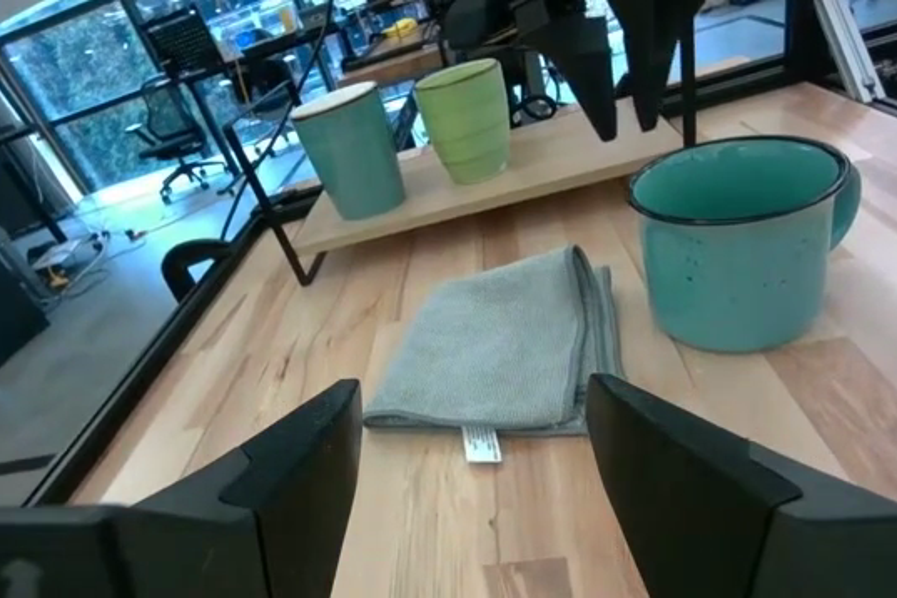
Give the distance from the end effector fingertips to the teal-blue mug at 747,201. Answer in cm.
Around 31.9 centimetres, I'd say.
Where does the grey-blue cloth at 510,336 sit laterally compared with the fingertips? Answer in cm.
Around 5.1 centimetres to the right.
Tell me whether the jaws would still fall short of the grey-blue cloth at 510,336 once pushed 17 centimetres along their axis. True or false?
True.
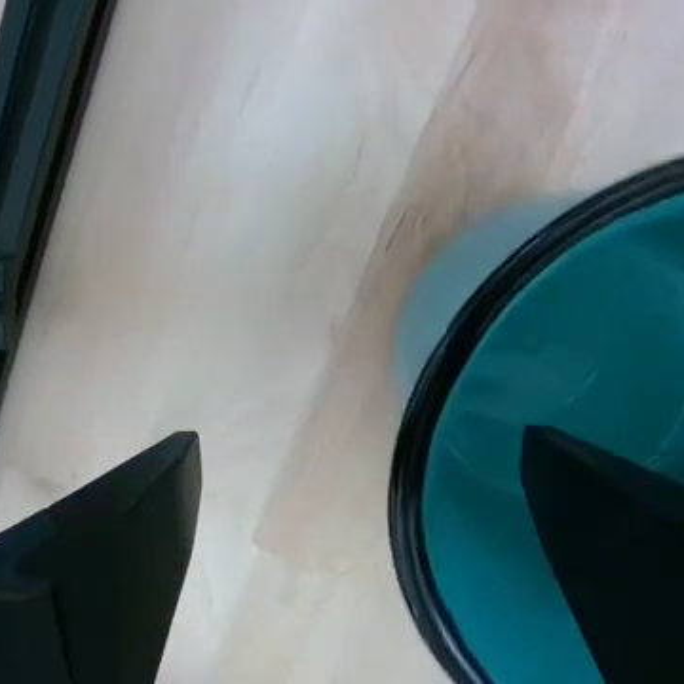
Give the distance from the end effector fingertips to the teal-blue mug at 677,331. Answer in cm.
Around 11.9 centimetres, I'd say.
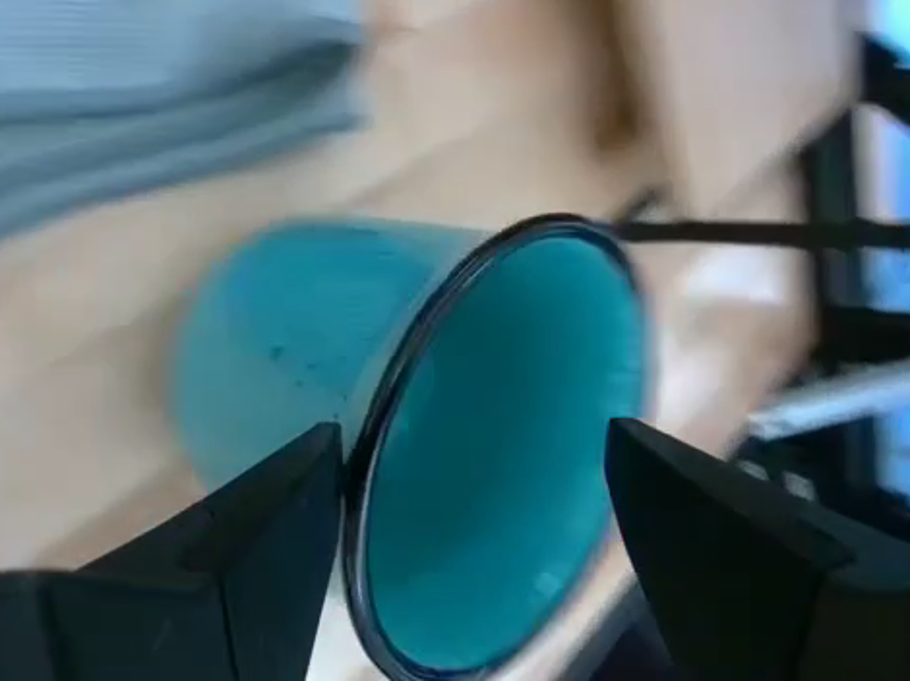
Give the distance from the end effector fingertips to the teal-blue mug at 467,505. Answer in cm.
Around 6.9 centimetres, I'd say.
